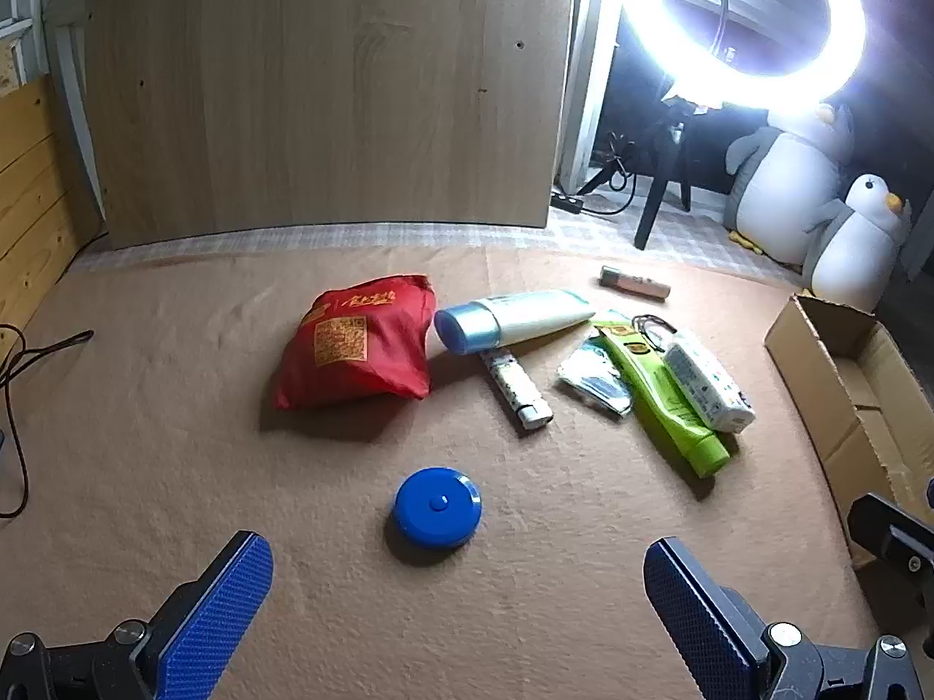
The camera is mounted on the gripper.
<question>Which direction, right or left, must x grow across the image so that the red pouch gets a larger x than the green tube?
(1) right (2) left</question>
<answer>(2) left</answer>
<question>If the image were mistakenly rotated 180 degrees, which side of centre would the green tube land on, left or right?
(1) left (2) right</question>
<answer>(1) left</answer>
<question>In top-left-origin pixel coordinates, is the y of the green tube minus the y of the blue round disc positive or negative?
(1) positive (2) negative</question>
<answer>(2) negative</answer>
